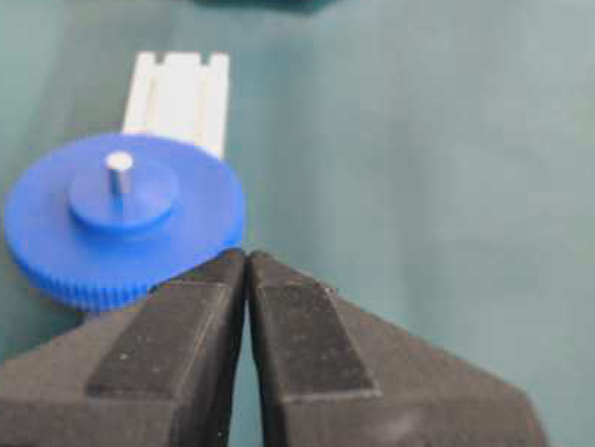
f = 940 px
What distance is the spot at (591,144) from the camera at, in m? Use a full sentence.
The estimated depth of the spot at (591,144) from the camera is 0.569 m.
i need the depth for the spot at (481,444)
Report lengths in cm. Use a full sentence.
The camera is separated from the spot at (481,444) by 8.9 cm.
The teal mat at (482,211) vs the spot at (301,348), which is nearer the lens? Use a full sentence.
In the comparison between the teal mat at (482,211) and the spot at (301,348), the closer to the camera is the spot at (301,348).
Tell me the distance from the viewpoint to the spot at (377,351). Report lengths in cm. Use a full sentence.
Seen from the camera, the spot at (377,351) lies at a depth of 10.9 cm.
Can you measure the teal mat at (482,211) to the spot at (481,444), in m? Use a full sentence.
The teal mat at (482,211) and the spot at (481,444) are 0.436 m apart.
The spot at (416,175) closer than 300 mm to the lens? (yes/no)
no
